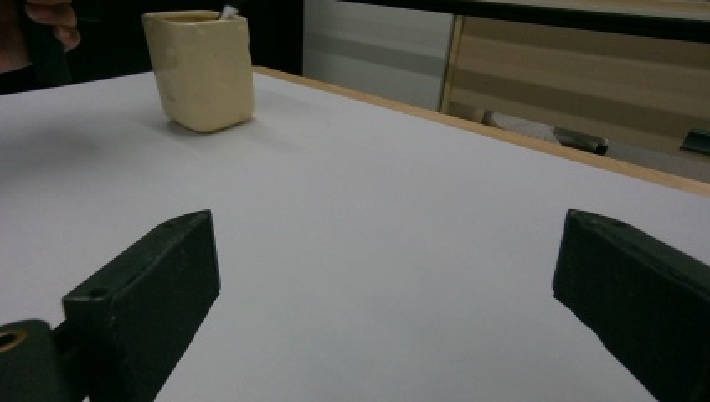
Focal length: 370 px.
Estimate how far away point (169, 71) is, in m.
0.354
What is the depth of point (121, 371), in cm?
5.9
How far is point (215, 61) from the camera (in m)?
0.359
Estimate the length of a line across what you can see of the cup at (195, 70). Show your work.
Real span ≈ 9.7 cm
Opposite edges: (154, 75), (249, 65)
Span in pixels = √((249 - 154)² + (75 - 65)²) = 96 px
